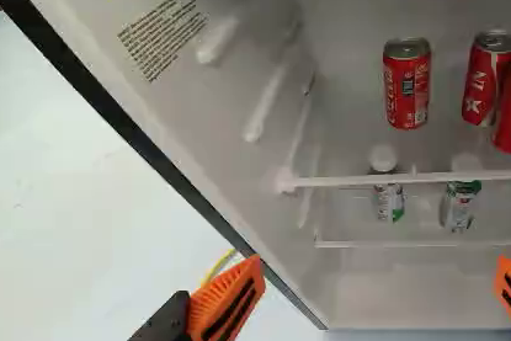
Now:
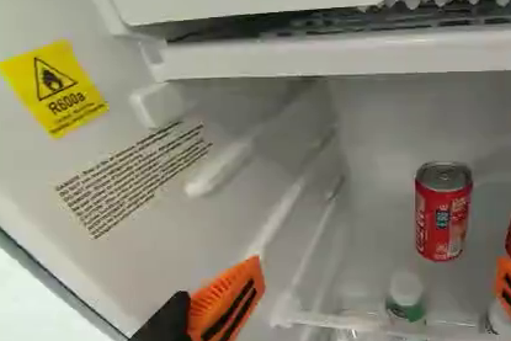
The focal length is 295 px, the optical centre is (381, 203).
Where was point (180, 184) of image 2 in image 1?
[192, 50]
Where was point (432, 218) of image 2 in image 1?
[400, 87]
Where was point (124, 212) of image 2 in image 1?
[162, 65]
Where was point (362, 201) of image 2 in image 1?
[335, 97]
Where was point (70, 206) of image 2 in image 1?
[129, 51]
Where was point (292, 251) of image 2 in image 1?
[283, 133]
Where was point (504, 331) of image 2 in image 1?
[461, 175]
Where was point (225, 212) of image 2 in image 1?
[228, 83]
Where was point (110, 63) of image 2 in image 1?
out of view
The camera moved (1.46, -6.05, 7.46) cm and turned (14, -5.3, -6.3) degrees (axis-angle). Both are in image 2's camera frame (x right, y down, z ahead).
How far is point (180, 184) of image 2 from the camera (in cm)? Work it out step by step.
Match in image 1: (192, 50)
Lens distortion: small
Corrected for the turn = (192, 50) rotated by (-14, 5.3, 6.3) degrees = (255, 122)
Shift in x = 255 − 180 = 75 px
Pixels from centre = 255 − 381 = -126 px
Depth = (focal length × move right − pixels from centre × move ahead) ÷ shift = (295 × 1.46 − (-126) × 7.46) ÷ 75 = (430.7 − (-939.96)) ÷ 75 = 1370.66 ÷ 75 = 18.3 cm
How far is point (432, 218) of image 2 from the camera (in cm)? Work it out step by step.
Match in image 1: (400, 87)
Lens distortion: small
Corrected for the turn = (400, 87) rotated by (-14, 5.3, 6.3) degrees = (434, 167)
Shift in y = 167 − 218 = -51 px
Pixels from centre = 167 − 203 = -36 px
Depth = (focal length × move down − pixels from centre × move ahead) ÷ shift = (295 × (-6.05) − (-36) × 7.46) ÷ (-51) = (-1784.75 − (-268.56)) ÷ (-51) = -1516.19 ÷ (-51) = 29.7 cm
